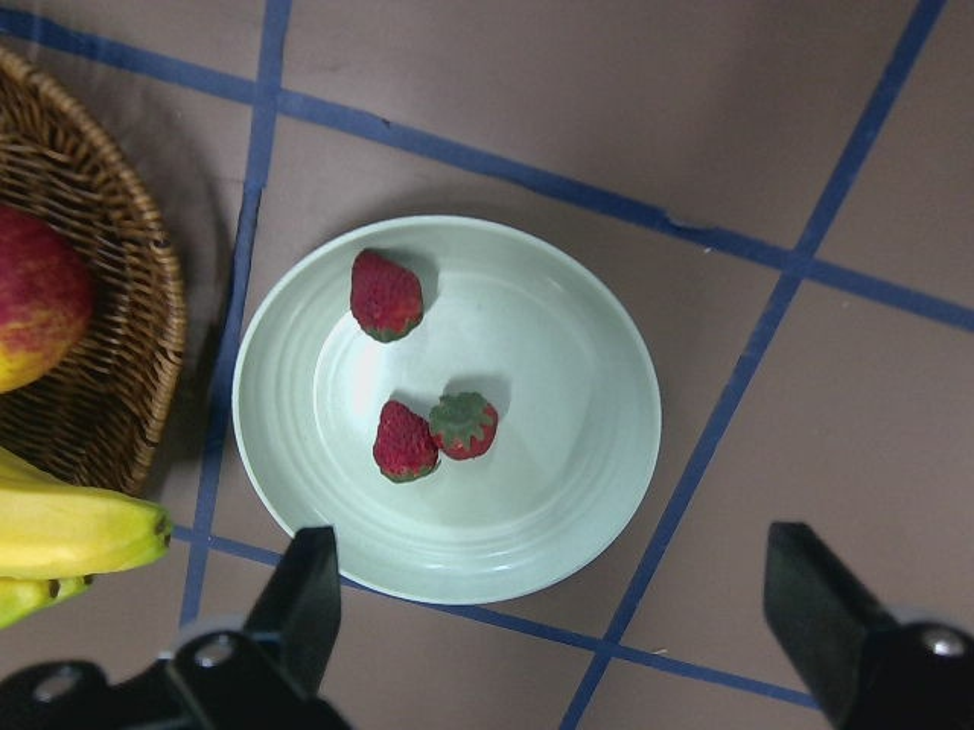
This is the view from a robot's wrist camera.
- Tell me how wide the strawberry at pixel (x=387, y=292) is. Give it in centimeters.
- About 3.0 cm.
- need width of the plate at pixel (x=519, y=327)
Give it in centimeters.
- About 19.5 cm.
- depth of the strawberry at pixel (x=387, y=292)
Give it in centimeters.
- About 29.8 cm.
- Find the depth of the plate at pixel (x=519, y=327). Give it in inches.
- About 12.8 in.
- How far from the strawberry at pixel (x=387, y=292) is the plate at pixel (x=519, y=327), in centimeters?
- About 6.4 cm.
